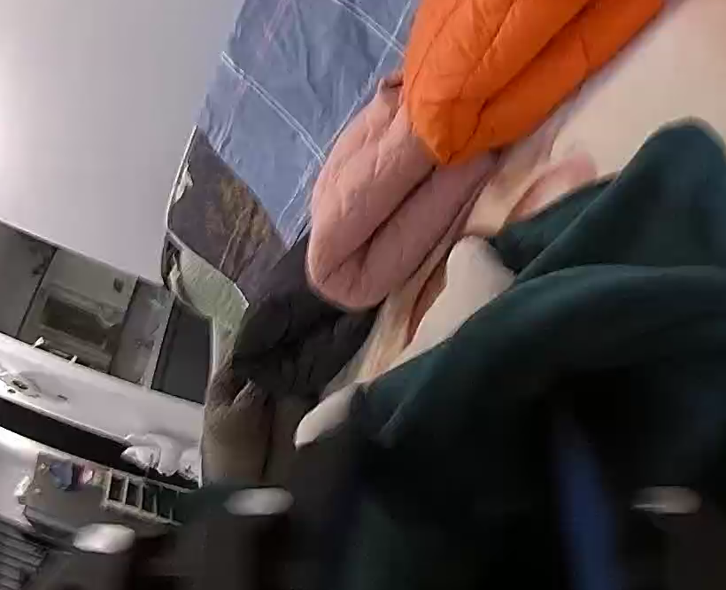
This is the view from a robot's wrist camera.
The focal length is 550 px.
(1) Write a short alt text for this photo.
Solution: A tilted view of a pile of colourful clothes and fabrics in a room, with a gripper's dark parts blurred in front.
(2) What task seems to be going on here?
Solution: The gripper seems to be handling or sorting clothes from a pile.
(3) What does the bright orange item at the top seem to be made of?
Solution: Padded, quilted fabric
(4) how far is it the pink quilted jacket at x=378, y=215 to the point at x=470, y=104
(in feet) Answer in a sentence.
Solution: Going straight from the pink quilted jacket at x=378, y=215 to the point at x=470, y=104 covers 0.5 feet.
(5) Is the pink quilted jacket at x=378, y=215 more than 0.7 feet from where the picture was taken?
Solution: Yes.
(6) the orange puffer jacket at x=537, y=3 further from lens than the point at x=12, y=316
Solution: No.
